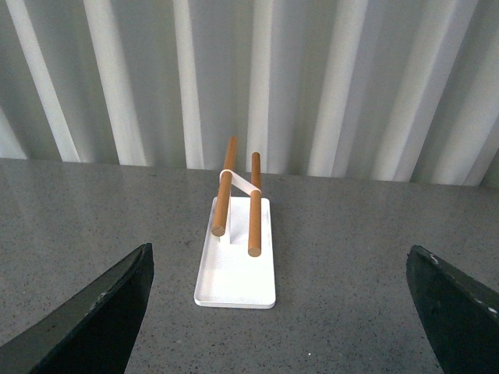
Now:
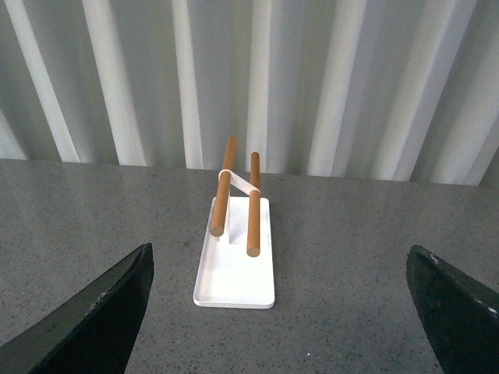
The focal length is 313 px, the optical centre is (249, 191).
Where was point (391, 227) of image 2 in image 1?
[391, 227]
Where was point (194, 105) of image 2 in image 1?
[195, 105]
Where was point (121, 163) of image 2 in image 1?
[121, 163]
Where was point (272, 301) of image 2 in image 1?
[273, 301]
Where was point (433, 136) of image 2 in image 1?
[434, 137]
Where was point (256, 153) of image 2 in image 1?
[257, 154]
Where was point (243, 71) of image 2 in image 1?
[244, 71]
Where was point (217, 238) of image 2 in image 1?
[218, 238]
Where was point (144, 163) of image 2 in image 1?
[145, 163]
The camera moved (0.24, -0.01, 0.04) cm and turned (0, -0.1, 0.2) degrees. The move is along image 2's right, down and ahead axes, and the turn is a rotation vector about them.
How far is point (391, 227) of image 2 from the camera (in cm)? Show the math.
In image 1: (391, 227)
Lens distortion: small
With the camera's turn undone = (391, 227) rotated by (0, 0.1, -0.2) degrees = (392, 227)
Shift in x = 392 - 391 = 1 px, too small to triangulate
Estimated depth ≈ 56.4 cm
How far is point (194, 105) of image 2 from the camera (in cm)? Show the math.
In image 1: (195, 105)
Lens distortion: small
With the camera's turn undone = (195, 105) rotated by (0, 0.1, -0.2) degrees = (195, 105)
Shift in x = 195 - 194 = 1 px, too small to triangulate
Estimated depth ≈ 62.9 cm
